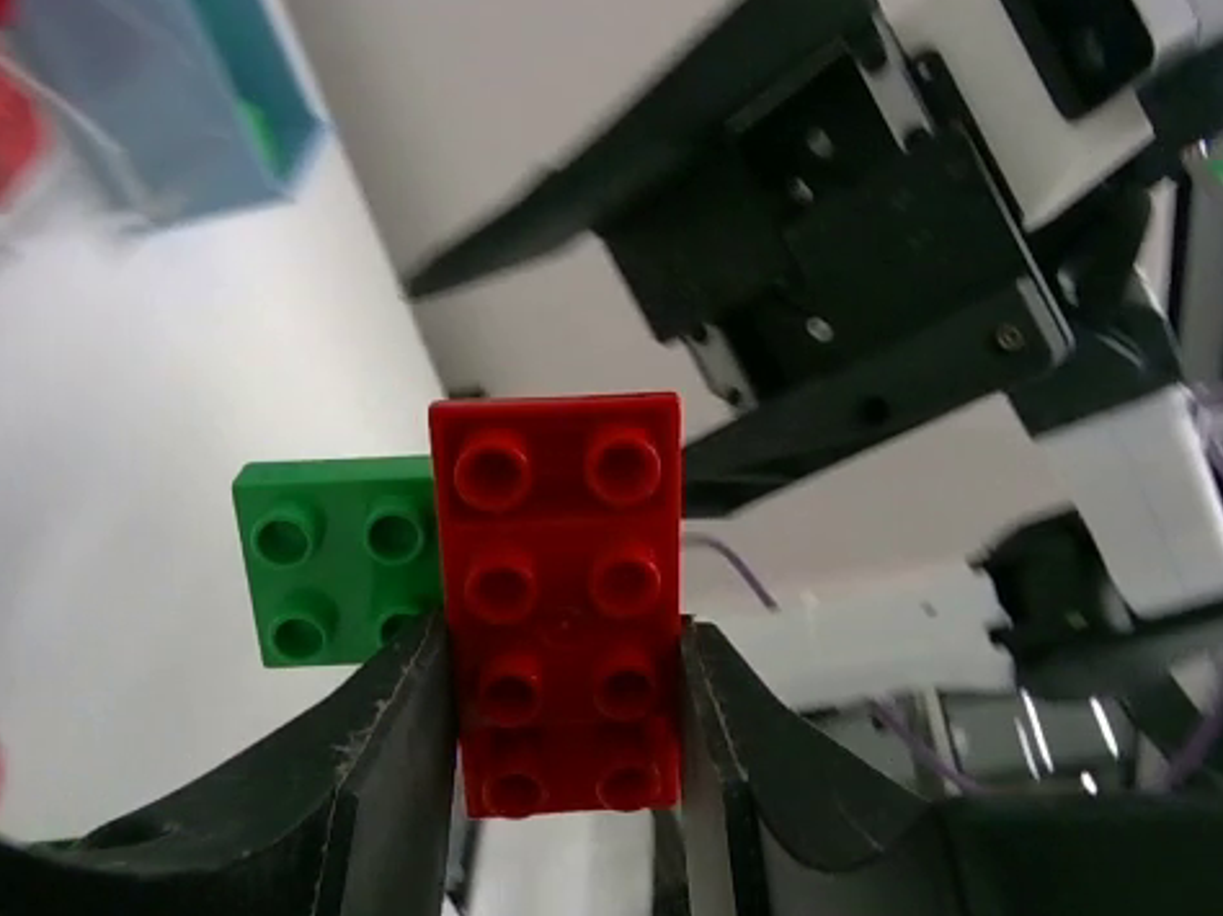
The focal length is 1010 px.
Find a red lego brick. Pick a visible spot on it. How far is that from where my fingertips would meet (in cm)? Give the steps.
Where the fingertips would meet: pixel (567, 638), depth ≈ 14.9 cm
Red lego brick: pixel (561, 491), depth ≈ 13.5 cm
Ahead = object depth - fingertip depth = 13.5 - 14.9 = -1.4 cm
Right of the fingertips ≈ 0.0 cm
Down from the fingertips ≈ -2.1 cm
Straight-line distance = sqrt(ahead^2 + right^2 + down^2) = sqrt((-1.4)^2 + 0.0^2 + (-2.1)^2) = 2.5 cm
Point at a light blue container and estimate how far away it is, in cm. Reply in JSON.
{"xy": [143, 19], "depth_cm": 37.5}
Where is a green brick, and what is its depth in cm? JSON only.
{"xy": [336, 530], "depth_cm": 14.8}
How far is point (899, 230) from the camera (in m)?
0.25
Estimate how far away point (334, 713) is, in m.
0.10
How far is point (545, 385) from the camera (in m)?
0.86
